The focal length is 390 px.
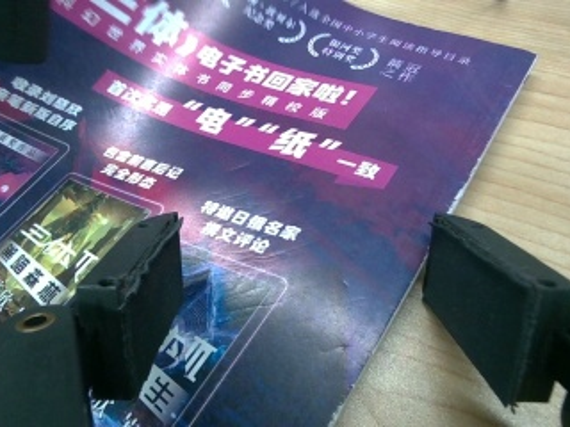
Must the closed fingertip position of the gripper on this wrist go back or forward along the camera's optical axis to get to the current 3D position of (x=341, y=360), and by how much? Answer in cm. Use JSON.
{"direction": "back", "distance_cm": 2.1}

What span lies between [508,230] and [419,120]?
4.3 centimetres

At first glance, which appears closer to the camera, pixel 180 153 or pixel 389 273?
pixel 389 273

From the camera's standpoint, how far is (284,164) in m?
0.124

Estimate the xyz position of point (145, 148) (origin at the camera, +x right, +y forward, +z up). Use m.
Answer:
(-0.049, 0.134, 0.023)

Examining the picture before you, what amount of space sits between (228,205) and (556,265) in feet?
0.304

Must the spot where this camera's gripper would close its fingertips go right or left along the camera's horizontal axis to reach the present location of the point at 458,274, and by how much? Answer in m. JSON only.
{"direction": "right", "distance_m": 0.031}

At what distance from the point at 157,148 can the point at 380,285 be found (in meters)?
0.087

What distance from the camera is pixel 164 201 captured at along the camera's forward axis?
0.398 ft

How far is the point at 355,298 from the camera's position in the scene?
9.9 cm

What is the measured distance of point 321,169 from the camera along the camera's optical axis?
121 mm

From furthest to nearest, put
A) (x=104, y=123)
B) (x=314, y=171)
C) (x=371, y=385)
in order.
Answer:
1. (x=104, y=123)
2. (x=314, y=171)
3. (x=371, y=385)

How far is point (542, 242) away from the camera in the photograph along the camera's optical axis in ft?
0.362

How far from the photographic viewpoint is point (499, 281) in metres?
0.070

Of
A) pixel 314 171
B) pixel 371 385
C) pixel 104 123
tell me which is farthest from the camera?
pixel 104 123

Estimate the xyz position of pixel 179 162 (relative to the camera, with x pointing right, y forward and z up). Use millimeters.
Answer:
(-36, 129, 17)

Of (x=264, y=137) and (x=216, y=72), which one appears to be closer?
(x=264, y=137)

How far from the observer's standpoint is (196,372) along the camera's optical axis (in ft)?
0.306

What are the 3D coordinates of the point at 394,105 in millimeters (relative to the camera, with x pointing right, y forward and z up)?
(37, 132, 36)

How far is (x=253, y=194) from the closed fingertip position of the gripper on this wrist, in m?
0.021

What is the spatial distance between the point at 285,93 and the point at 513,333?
0.346 feet

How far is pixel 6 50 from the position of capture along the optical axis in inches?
4.08

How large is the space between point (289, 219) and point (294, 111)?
0.144 feet

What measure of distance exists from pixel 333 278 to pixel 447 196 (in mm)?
41

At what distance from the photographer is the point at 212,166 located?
0.127m

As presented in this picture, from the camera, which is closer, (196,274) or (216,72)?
(196,274)

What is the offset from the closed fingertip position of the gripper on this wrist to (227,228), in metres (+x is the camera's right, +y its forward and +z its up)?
(-0.021, 0.001, 0.004)
